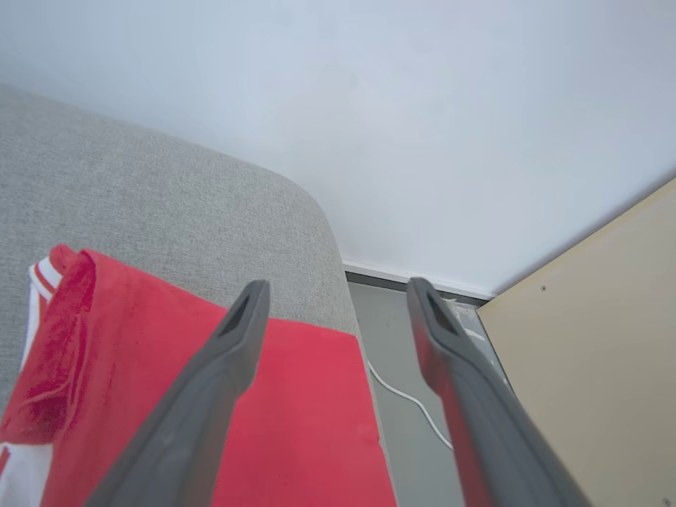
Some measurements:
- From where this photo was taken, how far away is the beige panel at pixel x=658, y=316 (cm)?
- 59.7 centimeters.
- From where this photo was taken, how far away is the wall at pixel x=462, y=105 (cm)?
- 54.5 centimeters.
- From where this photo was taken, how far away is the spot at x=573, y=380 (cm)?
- 70.6 centimeters.
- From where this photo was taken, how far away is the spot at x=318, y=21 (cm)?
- 43.4 centimeters.
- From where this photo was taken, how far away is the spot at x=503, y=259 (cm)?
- 89.0 centimeters.
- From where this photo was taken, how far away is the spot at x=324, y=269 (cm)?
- 33.2 centimeters.
